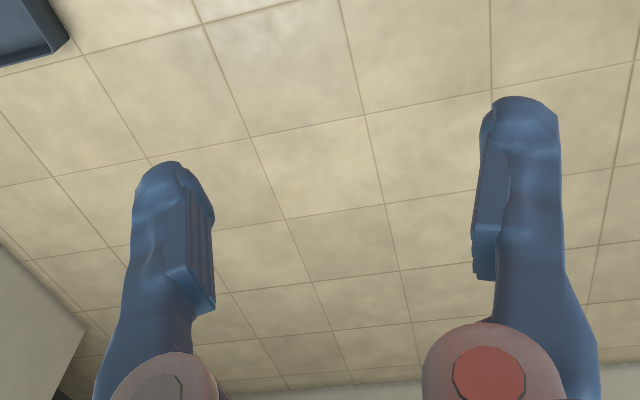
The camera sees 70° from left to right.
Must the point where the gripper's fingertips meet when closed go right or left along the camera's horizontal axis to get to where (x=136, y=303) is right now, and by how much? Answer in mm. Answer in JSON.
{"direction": "left", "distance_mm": 41}

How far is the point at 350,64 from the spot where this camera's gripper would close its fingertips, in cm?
96.9

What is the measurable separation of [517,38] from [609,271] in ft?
2.93

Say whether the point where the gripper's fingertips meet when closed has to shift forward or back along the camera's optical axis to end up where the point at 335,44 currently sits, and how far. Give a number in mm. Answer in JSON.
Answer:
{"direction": "forward", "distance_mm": 891}

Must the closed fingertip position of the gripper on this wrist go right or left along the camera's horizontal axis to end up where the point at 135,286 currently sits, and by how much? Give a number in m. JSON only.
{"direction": "left", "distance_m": 0.042}

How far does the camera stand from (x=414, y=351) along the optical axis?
1.82 metres

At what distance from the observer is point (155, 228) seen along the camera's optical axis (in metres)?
0.11

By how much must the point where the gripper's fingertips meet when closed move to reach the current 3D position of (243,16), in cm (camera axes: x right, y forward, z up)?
(-16.8, 86.0, 38.3)

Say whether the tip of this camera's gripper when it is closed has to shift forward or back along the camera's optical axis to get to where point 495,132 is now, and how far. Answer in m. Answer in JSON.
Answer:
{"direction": "back", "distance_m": 0.024}

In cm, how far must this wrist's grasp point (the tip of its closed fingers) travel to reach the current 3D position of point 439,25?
95.9

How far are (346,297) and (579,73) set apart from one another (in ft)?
3.23

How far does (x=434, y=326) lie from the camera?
5.582 ft

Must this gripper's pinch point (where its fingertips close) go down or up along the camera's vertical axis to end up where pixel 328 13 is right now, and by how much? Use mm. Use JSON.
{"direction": "up", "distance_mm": 384}

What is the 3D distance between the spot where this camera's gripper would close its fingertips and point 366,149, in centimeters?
108.5

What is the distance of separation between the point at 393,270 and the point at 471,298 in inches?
12.24

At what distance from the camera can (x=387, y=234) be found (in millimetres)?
1396

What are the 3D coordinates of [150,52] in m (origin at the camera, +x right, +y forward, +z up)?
(-0.386, 1.047, 0.336)

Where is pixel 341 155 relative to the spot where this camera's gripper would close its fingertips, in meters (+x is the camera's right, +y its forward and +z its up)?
(0.053, 1.088, 0.108)

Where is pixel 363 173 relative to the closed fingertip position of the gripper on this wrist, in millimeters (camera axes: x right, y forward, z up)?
(114, 1124, 62)

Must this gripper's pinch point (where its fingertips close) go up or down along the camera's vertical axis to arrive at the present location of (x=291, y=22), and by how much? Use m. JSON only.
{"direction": "up", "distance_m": 0.372}
